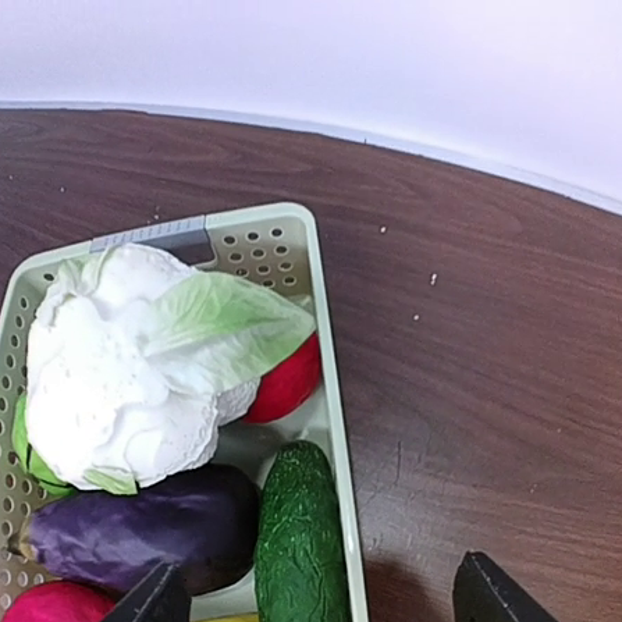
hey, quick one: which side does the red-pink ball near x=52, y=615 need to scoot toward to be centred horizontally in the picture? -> Right.
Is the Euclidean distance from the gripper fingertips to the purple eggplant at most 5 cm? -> Nope.
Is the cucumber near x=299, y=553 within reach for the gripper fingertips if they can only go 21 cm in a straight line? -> Yep.
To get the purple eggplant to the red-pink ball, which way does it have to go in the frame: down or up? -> Down.
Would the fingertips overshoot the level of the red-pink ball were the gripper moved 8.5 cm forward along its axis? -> Yep.
